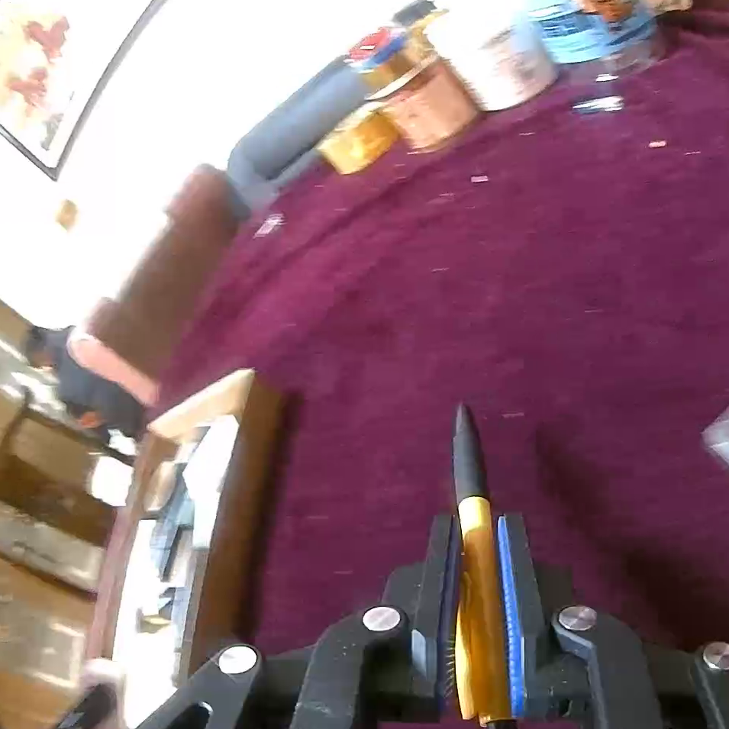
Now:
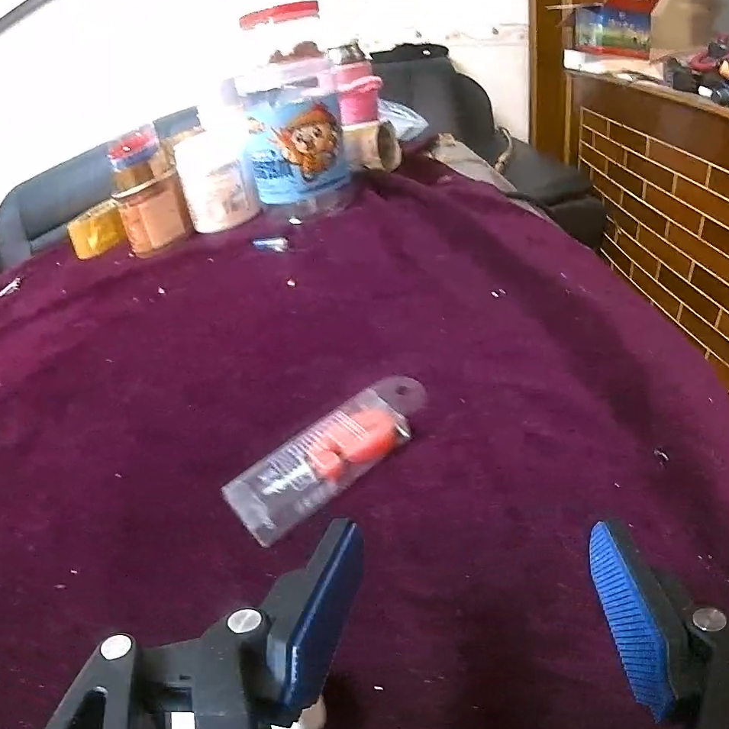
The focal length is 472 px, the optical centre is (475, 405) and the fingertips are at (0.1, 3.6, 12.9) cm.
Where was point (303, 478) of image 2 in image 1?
out of view
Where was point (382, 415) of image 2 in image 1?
out of view
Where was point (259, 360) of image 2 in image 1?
[649, 243]
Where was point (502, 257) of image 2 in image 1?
out of view
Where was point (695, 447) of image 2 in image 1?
out of view
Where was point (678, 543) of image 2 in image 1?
out of view
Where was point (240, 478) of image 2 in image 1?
out of view
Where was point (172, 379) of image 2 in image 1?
[537, 281]
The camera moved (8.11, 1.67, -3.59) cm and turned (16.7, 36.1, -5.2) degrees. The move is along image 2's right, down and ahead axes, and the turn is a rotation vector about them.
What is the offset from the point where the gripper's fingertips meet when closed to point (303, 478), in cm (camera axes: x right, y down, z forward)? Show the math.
Same point in image 1: out of view, so can't triangulate
Estimated depth ≈ 19.1 cm
Right of the camera ≈ -7.4 cm
Down from the camera ≈ 3.1 cm
Offset = (right, down, depth) - fingertips = (-7.4, 3.1, 19.1) - (0.1, 3.6, 12.9) = (-7.5, -0.5, 6.2) cm
Is that point where the fingertips would close? no
